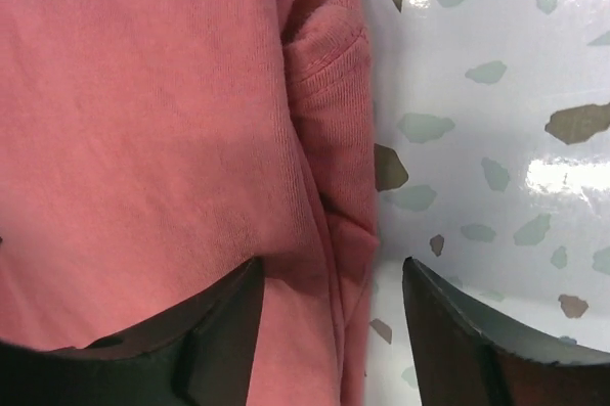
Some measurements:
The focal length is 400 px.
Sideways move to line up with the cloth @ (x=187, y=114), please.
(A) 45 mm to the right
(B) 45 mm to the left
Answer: B
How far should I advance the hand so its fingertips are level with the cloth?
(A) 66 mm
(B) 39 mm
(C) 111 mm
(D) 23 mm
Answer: D
